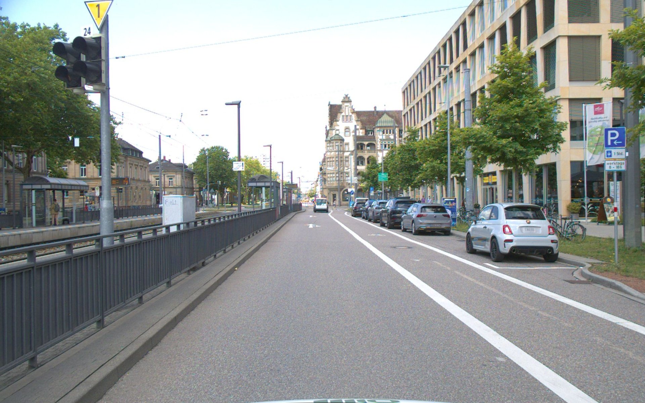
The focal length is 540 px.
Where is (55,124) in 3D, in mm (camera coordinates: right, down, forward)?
(-23419, -6048, 46710)

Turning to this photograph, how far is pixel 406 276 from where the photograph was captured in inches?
441

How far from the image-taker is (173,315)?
677 cm

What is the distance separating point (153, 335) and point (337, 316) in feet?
8.09

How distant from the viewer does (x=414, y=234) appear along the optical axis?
84.3ft

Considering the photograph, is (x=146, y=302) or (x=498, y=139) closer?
(x=146, y=302)

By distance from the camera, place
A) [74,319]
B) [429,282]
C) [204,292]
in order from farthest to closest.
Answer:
[429,282], [204,292], [74,319]

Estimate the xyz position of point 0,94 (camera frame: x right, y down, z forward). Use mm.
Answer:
(-23195, -6993, 38447)

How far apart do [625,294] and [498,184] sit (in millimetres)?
36872

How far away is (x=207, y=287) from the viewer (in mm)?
8855

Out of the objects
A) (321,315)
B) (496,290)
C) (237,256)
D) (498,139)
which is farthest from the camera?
(498,139)

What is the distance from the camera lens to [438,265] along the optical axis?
523 inches

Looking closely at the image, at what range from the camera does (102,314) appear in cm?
585

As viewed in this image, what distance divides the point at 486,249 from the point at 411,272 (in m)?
4.23

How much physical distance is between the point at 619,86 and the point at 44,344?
41.6 feet

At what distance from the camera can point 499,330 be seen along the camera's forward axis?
6563mm

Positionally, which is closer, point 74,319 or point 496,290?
point 74,319

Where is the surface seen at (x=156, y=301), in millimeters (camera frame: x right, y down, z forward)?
(-2402, 1376, 7613)

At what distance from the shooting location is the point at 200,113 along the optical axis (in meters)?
33.3

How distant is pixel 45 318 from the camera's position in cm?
461

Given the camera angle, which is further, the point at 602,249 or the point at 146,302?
the point at 602,249

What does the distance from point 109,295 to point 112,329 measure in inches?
14.3

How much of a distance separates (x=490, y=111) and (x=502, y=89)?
243cm
